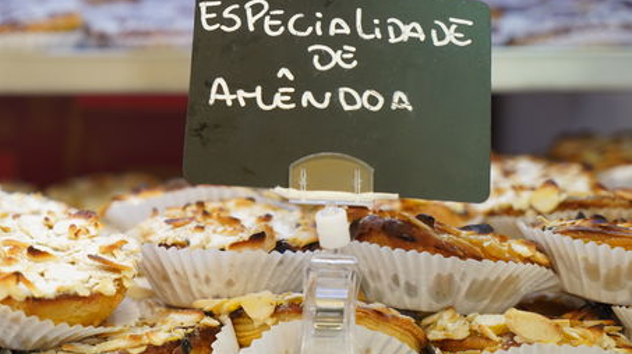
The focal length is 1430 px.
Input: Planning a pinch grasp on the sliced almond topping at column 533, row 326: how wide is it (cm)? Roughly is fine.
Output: Approx. 1cm
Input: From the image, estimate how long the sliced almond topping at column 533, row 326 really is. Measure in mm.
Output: Approx. 21mm
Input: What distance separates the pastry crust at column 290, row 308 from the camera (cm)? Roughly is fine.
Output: Approx. 49cm
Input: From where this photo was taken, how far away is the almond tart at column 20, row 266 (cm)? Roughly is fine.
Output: Approx. 48cm
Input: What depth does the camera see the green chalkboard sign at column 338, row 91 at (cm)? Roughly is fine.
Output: Approx. 47cm
